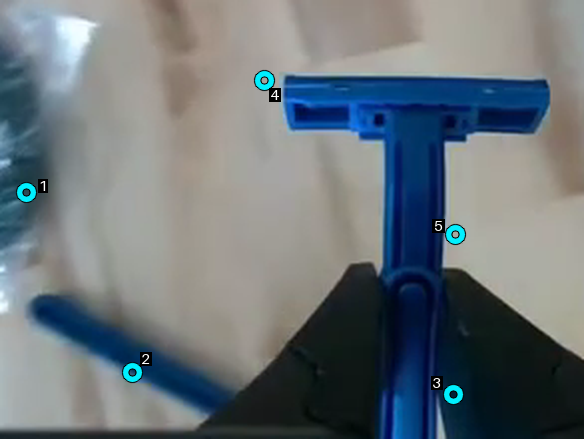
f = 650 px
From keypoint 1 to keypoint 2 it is 7.1 cm.
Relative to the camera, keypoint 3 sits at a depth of 8.1 cm.
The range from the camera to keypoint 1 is 22.8 cm.
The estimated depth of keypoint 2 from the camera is 21.8 cm.
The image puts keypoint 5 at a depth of 21.7 cm.
